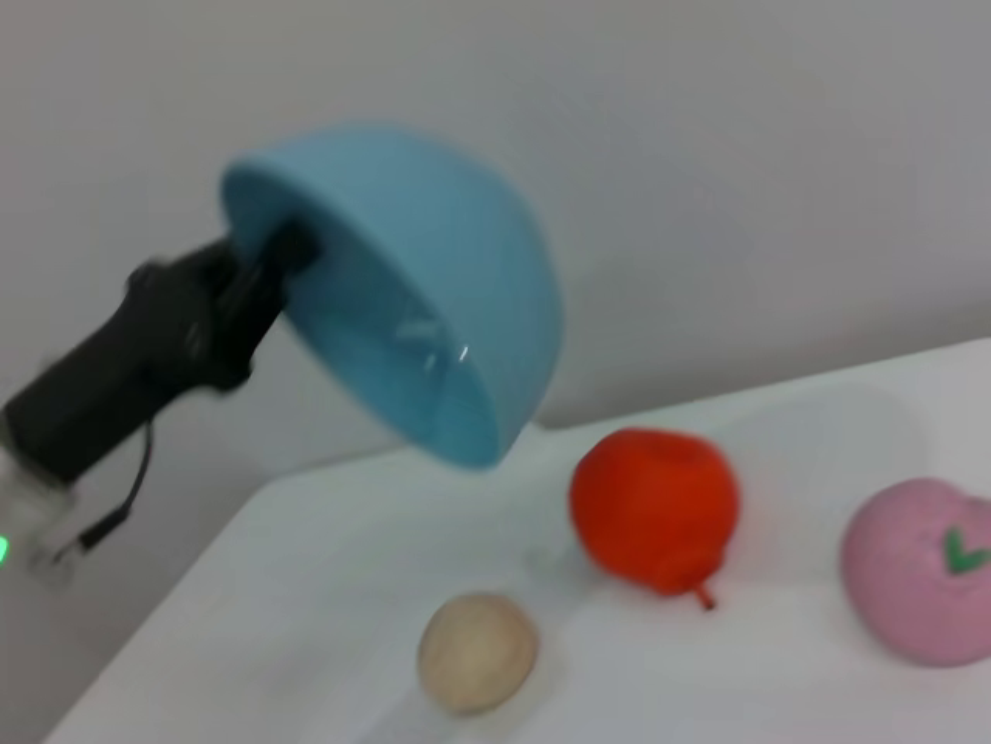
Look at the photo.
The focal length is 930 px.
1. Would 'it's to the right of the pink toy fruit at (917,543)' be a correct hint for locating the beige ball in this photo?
no
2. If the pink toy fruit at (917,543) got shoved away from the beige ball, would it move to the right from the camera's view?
yes
